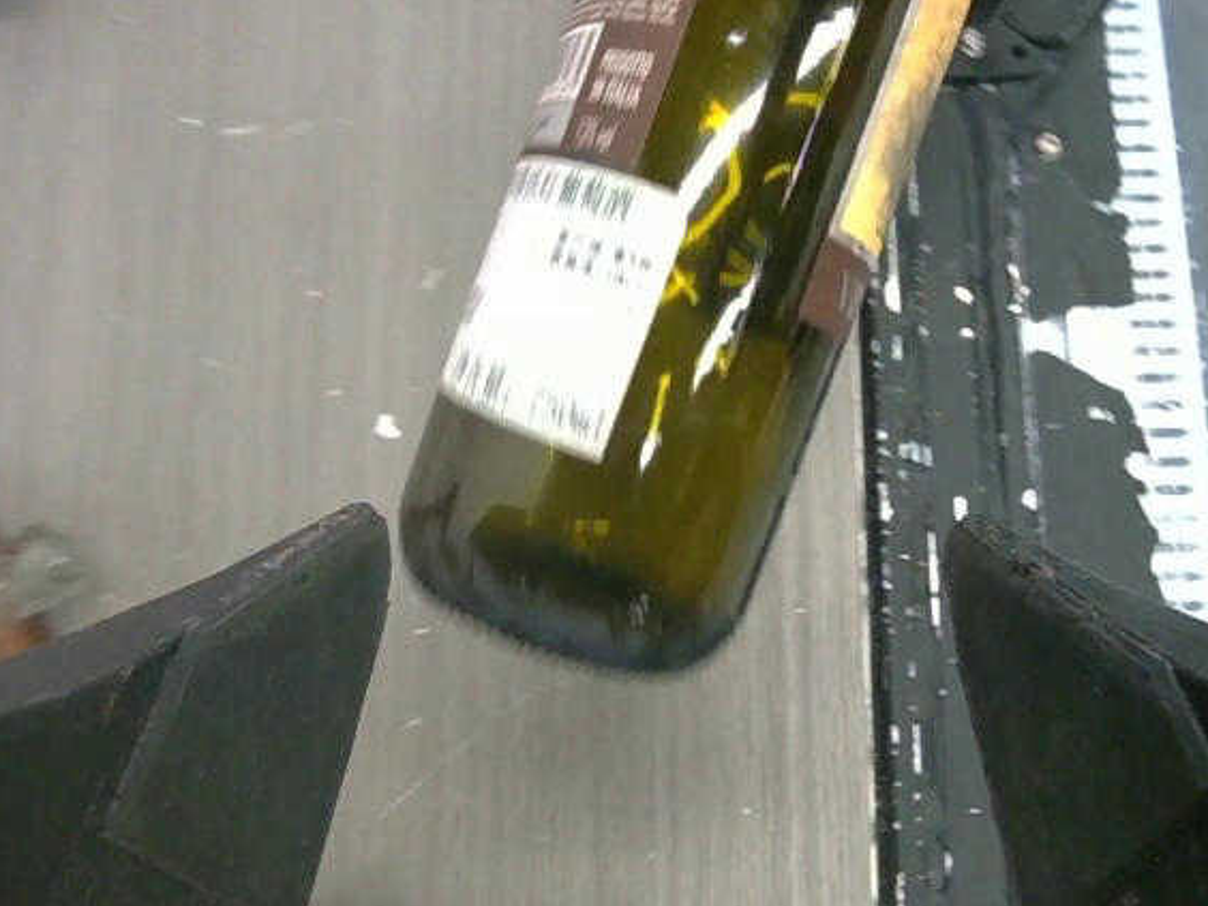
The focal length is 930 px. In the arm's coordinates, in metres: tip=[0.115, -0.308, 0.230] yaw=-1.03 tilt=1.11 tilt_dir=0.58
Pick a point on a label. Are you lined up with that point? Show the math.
Label: at (587, 236)
Where the gripper would land if lowered straight down: (666, 530)
Gap right in the image ≈ -0.012 m
Gap up in the image ≈ 0.048 m
Image right, in the arm's axes = (cos(yaw), sin(yaw)) = (cos(-1.03), sin(-1.03)) = (0.515, -0.857)
Image up, in the arm's axes = (-sin(yaw), cos(yaw)) = (0.857, 0.515)
Move = gap right * image right + gap up * image up = -0.012 * (0.515, -0.857) + 0.048 * (0.857, 0.515) = (0.035, 0.035) m
Goal = tip + move = (0.115, -0.308) + (0.035, 0.035) = (0.150, -0.273) m
Length of the move = sqrt(0.035^2 + 0.035^2) = 0.049 m
Lined up (within 0.02 m)? 0.049 >= 0.02, so no
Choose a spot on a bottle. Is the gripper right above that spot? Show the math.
Bottle: at (769, 11)
Where the gripper would land if lowered straight down: (666, 530)
Gap right in the image ≈ 0.018 m
Gap up in the image ≈ 0.082 m
Image right, in the arm's axes = (cos(yaw), sin(yaw)) = (cos(-1.03), sin(-1.03)) = (0.515, -0.857)
Image up, in the arm's axes = (-sin(yaw), cos(yaw)) = (0.857, 0.515)
Move = gap right * image right + gap up * image up = 0.018 * (0.515, -0.857) + 0.082 * (0.857, 0.515) = (0.080, 0.027) m
Goal = tip + move = (0.115, -0.308) + (0.080, 0.027) = (0.195, -0.281) m
Length of the move = sqrt(0.080^2 + 0.027^2) = 0.084 m
Lined up (within 0.02 m)? 0.084 >= 0.02, so no
